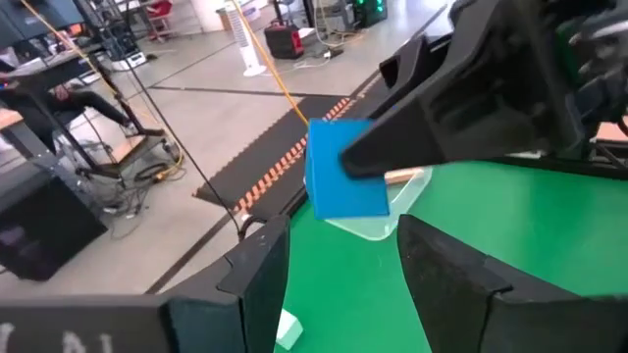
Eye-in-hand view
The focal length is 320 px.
Question: How far is the block at (339, 196) from where the picture was taken in cm? Tell me briefly.
Answer: Approximately 12cm.

